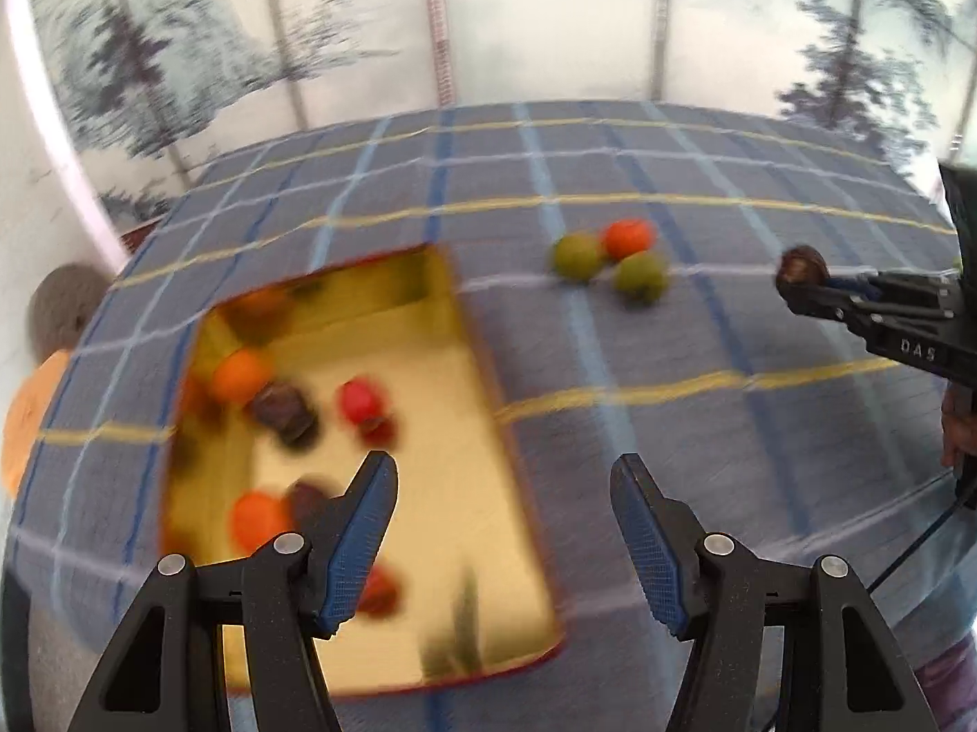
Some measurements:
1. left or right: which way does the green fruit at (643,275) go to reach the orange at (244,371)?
left
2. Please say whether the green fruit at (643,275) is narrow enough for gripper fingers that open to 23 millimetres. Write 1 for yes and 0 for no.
0
